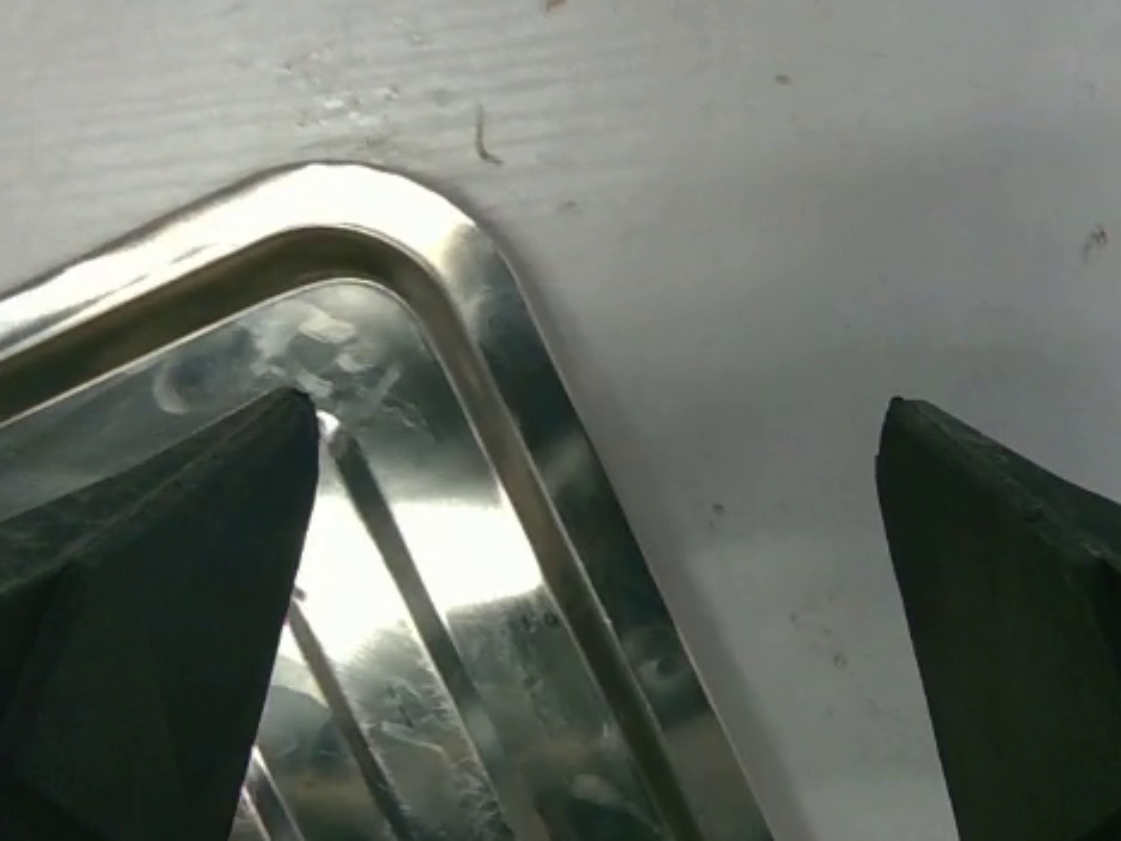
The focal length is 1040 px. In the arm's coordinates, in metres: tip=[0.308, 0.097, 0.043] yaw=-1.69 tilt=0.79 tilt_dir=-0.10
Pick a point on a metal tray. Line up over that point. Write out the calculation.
Metal tray: pixel (492, 724)
Where the gripper would land: (603, 363)
Gap right in the picture ≈ -0.021 m
Gap up in the picture ≈ -0.069 m
Picture right, in the arm's axes = (cos(yaw), sin(yaw)) = (cos(-1.69), sin(-1.69)) = (-0.119, -0.993)
Picture up, in the arm's axes = (-sin(yaw), cos(yaw)) = (0.993, -0.119)
Move = gap right · picture right + gap up · picture up = -0.021 · (-0.119, -0.993) + (-0.069) · (0.993, -0.119) = (-0.066, 0.029) m
Goal = tip + move = (0.308, 0.097) + (-0.066, 0.029) = (0.242, 0.126) m
Length of the move = √((-0.066)² + 0.029²) = 0.072 m
Lined up before moving (within 0.02 m)? 0.072 ≥ 0.02, so no
